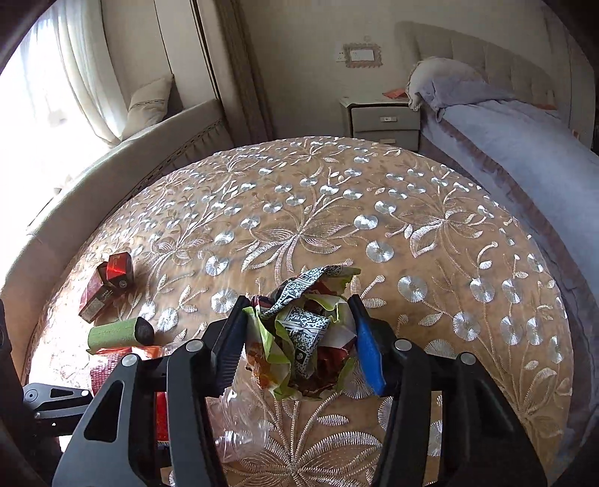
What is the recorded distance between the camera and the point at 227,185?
34.0 cm

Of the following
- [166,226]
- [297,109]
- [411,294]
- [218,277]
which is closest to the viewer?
[411,294]

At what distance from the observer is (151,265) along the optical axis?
0.773ft

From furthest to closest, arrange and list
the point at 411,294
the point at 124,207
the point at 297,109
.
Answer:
the point at 297,109, the point at 124,207, the point at 411,294

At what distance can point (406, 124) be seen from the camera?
114.5 cm

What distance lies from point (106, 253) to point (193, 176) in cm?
22.5

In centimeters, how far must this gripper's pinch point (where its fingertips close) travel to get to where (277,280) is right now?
6.3

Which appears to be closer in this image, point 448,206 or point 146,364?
point 146,364

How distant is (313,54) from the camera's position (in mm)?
1182

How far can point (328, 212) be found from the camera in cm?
24.5

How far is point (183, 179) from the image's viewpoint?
1.373ft

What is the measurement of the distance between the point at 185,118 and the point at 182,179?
62.8 centimetres

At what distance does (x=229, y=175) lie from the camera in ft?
1.211

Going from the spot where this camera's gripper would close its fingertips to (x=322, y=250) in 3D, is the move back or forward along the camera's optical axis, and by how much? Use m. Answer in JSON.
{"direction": "forward", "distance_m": 0.076}

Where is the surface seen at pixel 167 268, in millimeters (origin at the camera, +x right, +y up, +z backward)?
(-147, -24, -226)

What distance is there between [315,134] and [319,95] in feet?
1.041

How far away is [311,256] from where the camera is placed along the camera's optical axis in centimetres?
20.2

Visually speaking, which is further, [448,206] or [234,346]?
[448,206]

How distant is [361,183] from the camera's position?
27.7 centimetres

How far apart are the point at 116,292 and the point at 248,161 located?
31.0 centimetres

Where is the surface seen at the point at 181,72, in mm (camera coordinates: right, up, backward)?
(-696, 1030, -943)

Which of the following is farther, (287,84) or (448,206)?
(287,84)

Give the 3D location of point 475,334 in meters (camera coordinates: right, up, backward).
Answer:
(0.124, -0.062, -0.117)

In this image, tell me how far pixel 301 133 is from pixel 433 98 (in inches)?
39.66

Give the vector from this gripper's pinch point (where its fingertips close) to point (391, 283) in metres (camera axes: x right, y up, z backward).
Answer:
(0.070, 0.008, -0.037)

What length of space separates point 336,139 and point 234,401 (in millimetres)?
442

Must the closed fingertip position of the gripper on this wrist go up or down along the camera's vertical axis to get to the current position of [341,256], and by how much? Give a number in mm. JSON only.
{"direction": "up", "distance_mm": 28}
